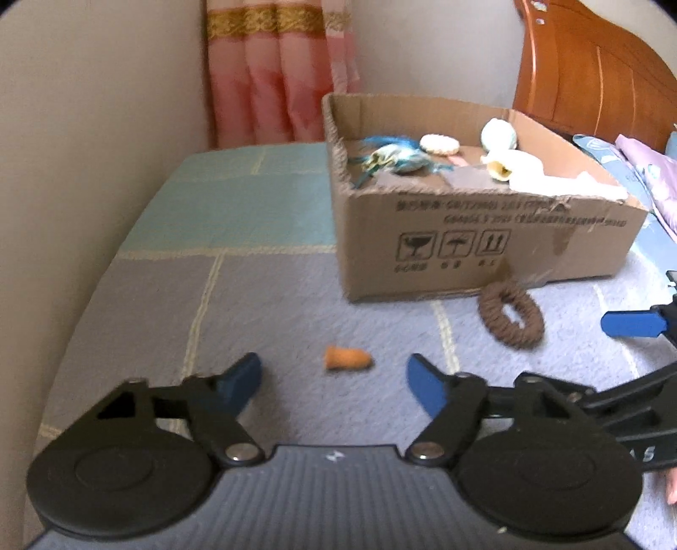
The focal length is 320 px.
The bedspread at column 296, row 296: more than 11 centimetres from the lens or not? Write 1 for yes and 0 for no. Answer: 1
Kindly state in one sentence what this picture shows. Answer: The picture shows a gripper positioned before a cloth-covered surface on which there are several small objects and an open box, in a room with a bed.
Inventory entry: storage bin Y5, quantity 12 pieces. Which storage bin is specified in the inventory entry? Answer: The specified storage bin is Y5.
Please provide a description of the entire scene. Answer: A black gripper with blue fingertips faces a small orange object lying on a grey and green cloth with pale lines. Behind it stand an open cardboard box holding several small items and a brown ring-shaped object. A pink curtain and a curved wooden headboard are visible in the background.
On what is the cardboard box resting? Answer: A cloth with pale lines.
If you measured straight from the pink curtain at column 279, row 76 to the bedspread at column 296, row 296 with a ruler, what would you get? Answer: 52.7 centimetres
